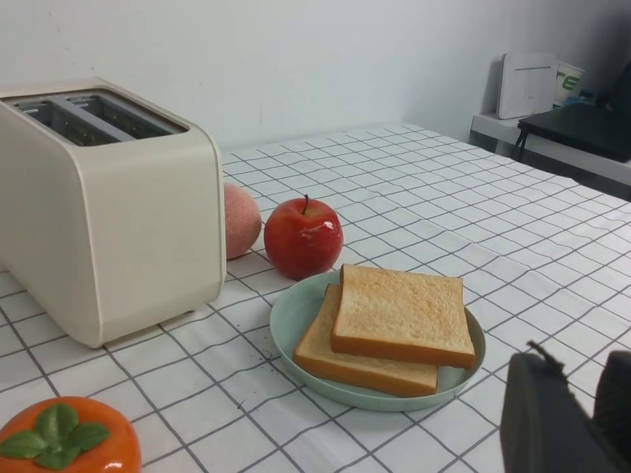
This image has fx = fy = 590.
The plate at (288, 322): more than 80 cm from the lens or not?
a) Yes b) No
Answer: b) No
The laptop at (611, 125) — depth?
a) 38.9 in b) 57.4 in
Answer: b) 57.4 in
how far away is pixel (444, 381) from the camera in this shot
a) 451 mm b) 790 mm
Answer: a) 451 mm
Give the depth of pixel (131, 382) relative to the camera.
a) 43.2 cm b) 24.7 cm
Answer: a) 43.2 cm
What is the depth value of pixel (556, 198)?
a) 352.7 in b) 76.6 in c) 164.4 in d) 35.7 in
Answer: d) 35.7 in
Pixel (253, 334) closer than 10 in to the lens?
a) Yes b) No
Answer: b) No
